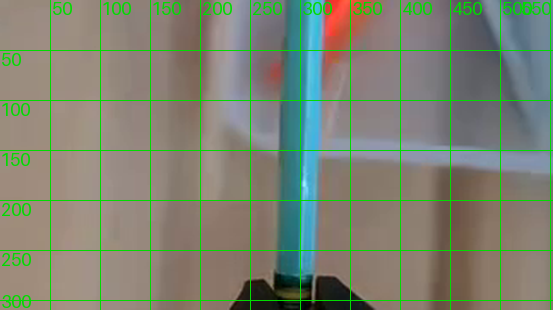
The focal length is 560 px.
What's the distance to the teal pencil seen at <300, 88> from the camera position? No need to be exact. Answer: 0.09 meters
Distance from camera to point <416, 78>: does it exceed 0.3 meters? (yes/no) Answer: no
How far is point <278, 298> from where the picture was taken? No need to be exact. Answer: 0.09 meters
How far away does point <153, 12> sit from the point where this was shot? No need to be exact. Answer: 0.21 meters
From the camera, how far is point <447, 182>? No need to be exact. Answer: 0.21 meters
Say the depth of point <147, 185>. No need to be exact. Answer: 0.20 meters
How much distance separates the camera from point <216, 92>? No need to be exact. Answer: 0.21 meters
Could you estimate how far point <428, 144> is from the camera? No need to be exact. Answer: 0.21 meters
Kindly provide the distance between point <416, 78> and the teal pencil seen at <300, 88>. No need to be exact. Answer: 0.13 meters
